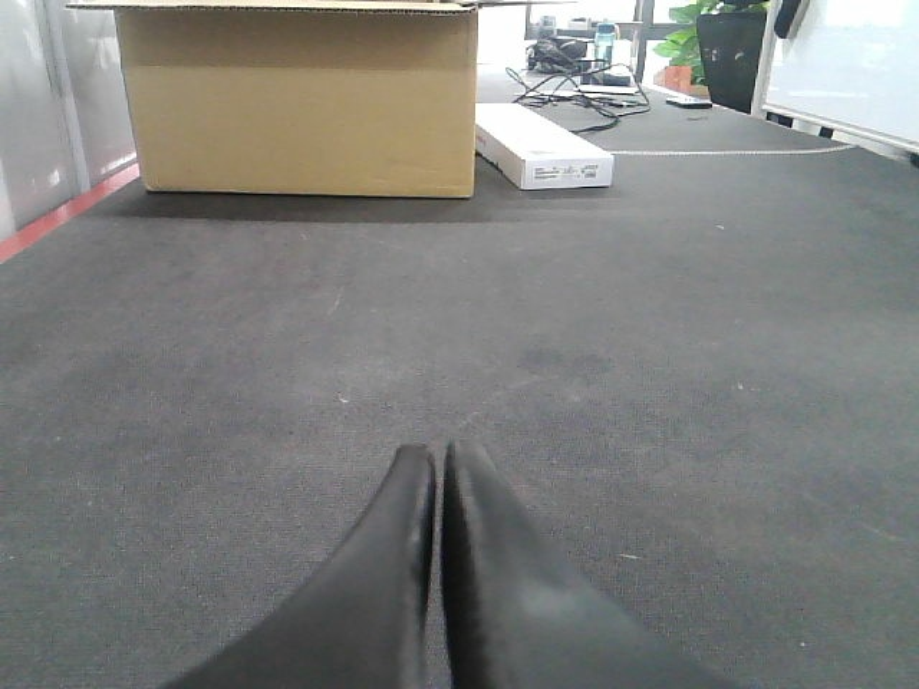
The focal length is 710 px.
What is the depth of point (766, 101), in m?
1.715
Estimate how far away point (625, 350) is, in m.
0.555
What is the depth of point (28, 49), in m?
0.934
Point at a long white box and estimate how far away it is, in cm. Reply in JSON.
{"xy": [537, 154], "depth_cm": 104.7}
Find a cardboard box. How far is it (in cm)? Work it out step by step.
Position in the image: (260, 96)
Endpoints: (128, 92), (474, 100)
Size in the image = sqrt((474 - 128)^2 + (100 - 92)^2) = 346 px
Physical size ≈ 44.4 cm
Depth = focal length * physical size / size in the image = 710 * 44.4 / 346 = 91.1 cm
